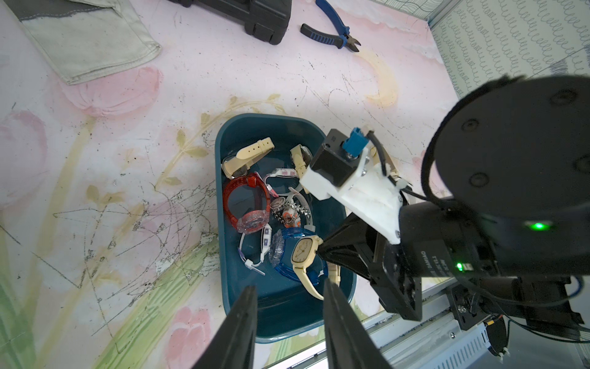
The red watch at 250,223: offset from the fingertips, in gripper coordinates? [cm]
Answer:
It's 4.8 cm to the left, 6.8 cm down and 13.7 cm forward.
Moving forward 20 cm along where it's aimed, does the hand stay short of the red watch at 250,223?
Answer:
no
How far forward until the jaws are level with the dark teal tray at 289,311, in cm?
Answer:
The dark teal tray at 289,311 is 10.0 cm ahead.
